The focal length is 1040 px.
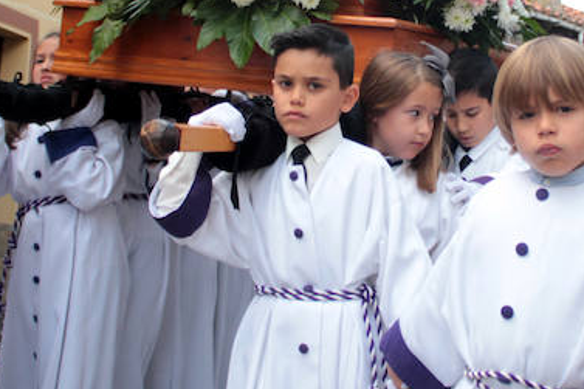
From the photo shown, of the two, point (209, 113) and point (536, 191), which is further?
point (209, 113)

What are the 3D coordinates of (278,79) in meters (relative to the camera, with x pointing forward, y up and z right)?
(3.43, 0.38, -0.05)

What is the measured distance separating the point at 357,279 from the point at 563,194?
35.9 inches

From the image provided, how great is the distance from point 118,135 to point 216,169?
149 centimetres

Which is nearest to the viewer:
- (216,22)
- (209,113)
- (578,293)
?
(578,293)

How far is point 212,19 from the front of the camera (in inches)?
162

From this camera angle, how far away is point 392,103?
3.82 m

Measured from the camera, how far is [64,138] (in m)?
4.73

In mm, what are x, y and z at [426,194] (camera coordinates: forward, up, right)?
(4144, 0, 539)

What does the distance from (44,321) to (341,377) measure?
6.04ft

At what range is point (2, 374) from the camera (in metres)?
4.91

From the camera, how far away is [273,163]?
3554 mm

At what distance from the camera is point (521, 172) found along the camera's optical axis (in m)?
2.80

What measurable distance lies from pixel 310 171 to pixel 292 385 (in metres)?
0.69

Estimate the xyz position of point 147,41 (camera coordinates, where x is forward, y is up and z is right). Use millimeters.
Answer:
(4440, 650, -606)

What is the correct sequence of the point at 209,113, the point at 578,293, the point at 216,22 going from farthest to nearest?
1. the point at 216,22
2. the point at 209,113
3. the point at 578,293

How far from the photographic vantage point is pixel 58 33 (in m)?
5.01

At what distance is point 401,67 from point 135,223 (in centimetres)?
199

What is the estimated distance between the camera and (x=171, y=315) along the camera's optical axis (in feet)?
18.2

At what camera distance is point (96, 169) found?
186 inches

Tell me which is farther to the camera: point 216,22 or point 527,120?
point 216,22

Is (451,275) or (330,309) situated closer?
(451,275)

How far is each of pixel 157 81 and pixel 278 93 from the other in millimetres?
1122
